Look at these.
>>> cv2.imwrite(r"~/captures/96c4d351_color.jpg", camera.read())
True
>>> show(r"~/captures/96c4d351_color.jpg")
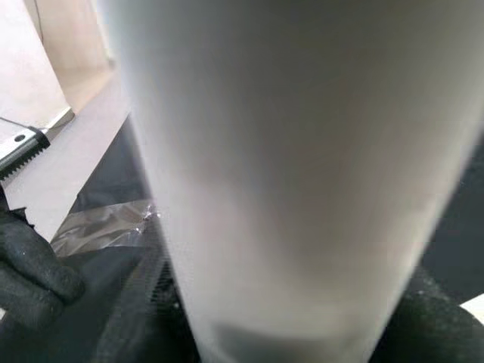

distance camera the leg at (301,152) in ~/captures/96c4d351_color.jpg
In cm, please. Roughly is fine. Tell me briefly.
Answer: Maybe 4 cm.
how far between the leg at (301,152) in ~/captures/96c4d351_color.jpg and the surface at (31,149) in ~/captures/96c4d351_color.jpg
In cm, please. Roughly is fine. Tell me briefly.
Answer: ~20 cm
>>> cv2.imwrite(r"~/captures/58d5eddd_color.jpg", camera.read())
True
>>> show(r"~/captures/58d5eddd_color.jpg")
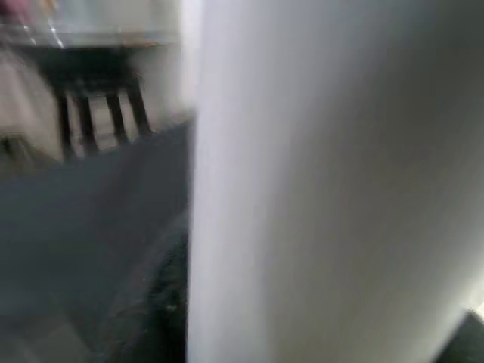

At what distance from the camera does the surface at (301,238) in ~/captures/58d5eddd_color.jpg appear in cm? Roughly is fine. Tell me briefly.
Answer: Somewhere near 5 cm.
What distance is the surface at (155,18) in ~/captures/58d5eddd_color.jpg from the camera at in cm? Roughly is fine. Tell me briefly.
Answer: 83 cm.
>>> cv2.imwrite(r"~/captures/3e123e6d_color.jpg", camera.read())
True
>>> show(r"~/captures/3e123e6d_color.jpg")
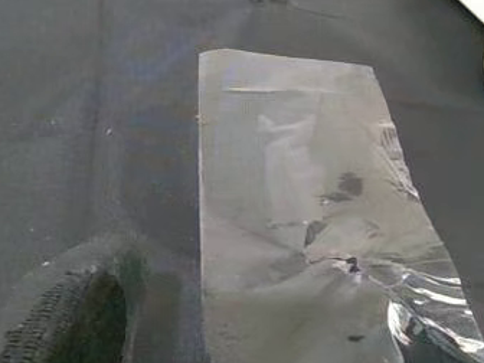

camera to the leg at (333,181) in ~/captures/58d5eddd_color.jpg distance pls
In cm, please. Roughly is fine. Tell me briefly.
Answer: 5 cm from the camera.
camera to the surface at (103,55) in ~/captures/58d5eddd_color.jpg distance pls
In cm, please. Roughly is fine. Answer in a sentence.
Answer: That's 82 cm.
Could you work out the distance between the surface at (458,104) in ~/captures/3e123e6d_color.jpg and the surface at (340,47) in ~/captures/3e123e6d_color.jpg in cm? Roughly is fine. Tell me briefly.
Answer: 5 cm
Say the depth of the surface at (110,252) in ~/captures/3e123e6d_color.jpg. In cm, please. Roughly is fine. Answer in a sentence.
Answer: That's 9 cm.
